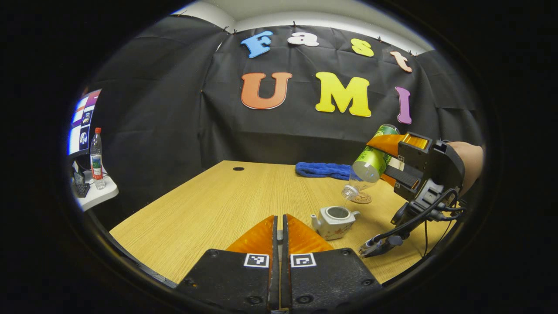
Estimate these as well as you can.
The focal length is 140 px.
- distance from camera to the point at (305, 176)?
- It's about 57.2 cm away.
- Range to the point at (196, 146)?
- Roughly 75.0 cm.
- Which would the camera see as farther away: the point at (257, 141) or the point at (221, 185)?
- That would be the point at (257, 141).
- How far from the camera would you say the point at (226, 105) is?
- I'd estimate 72.3 cm.
